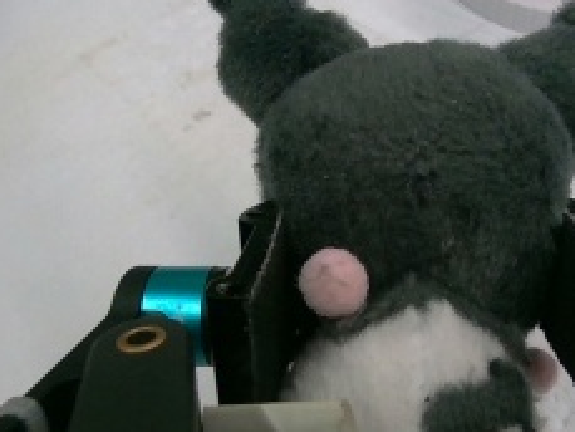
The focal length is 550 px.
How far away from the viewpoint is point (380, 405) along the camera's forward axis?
75mm

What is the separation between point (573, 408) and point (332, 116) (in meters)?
0.124

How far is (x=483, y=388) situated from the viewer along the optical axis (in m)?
0.074

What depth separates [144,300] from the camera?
0.276ft

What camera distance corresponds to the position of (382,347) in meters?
0.078

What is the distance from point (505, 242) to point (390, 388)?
30 mm

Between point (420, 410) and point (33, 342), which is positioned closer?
point (420, 410)

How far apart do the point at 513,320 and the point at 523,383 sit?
1.3 centimetres

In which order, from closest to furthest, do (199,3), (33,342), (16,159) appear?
(33,342) → (16,159) → (199,3)

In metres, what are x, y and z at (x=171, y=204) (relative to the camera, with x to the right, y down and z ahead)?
(-0.048, -0.005, 0.242)

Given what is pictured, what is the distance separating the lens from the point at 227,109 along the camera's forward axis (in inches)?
10.72

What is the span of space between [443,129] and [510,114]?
1.2 centimetres

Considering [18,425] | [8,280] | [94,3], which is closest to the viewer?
[18,425]

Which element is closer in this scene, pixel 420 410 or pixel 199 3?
pixel 420 410

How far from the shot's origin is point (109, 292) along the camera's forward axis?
22.2cm

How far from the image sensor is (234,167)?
0.814 feet

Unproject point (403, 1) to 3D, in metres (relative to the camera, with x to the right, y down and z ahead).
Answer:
(0.065, -0.119, 0.297)

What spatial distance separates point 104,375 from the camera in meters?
0.064

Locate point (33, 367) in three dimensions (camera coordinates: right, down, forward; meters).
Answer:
(-0.091, 0.055, 0.210)

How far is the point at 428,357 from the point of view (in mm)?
76

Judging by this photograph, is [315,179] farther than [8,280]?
No

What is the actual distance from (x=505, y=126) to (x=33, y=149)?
25.6 cm
